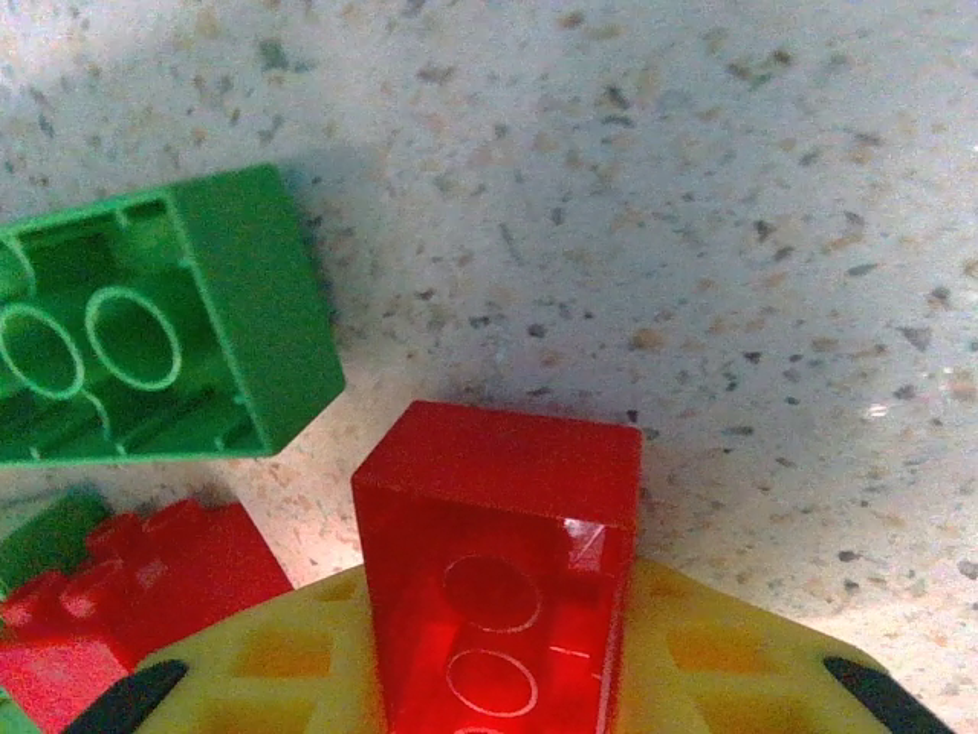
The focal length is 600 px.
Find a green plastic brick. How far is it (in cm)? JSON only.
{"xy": [164, 320], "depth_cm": 6.8}
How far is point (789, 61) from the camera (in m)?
0.060
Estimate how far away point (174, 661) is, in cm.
6.3
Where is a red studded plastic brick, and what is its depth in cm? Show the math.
Location: (497, 516)
Endpoints: (365, 563), (624, 587)
Apparent size = √((624 − 365)² + (587 − 563)²) = 260 px
True size ≈ 3.0 cm
Depth = focal length × true size ÷ apparent size = 600 × 3.0 ÷ 260 = 6.9 cm
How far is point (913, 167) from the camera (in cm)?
6.1
